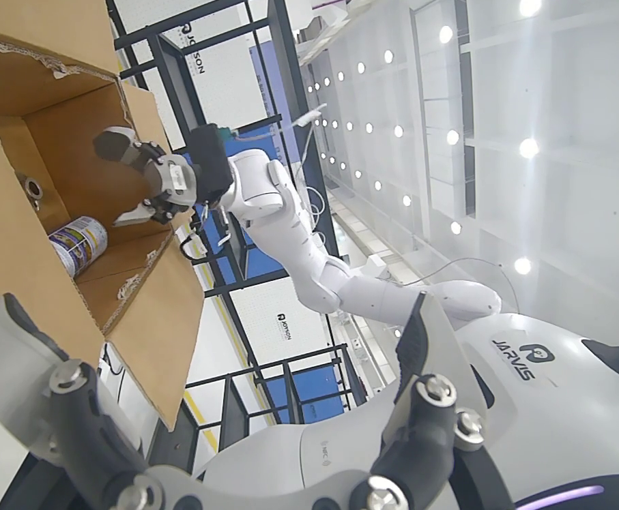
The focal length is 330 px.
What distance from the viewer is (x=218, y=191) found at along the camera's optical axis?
457mm

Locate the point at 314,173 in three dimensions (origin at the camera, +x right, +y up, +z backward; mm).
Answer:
(15, 256, -1067)

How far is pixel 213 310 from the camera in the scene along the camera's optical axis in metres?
3.138

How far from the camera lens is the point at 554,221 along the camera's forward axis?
4470 mm

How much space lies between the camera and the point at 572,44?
372.3 centimetres

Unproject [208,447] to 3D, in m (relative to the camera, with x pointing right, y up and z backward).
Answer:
(-0.655, -1.275, -1.982)

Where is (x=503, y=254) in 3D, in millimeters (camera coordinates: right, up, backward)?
(2781, -4, -5101)

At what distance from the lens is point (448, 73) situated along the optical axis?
4.982 meters

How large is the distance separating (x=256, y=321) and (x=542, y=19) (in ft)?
14.931

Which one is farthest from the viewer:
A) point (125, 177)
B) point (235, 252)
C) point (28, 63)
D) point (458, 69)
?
point (458, 69)

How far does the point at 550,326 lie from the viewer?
46.2cm

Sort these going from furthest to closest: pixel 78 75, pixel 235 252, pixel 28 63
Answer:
pixel 235 252, pixel 78 75, pixel 28 63

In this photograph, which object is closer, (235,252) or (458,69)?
(235,252)

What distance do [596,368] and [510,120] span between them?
16.495ft

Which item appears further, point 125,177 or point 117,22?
point 117,22

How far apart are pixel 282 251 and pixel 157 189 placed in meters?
0.270

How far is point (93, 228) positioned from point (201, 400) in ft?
6.776

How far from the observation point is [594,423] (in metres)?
0.330

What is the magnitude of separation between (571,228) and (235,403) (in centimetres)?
456.3

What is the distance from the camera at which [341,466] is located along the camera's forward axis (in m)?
0.432

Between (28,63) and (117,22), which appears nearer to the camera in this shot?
(28,63)

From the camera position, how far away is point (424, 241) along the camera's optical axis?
6.194 metres

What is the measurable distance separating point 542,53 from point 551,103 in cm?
56.4
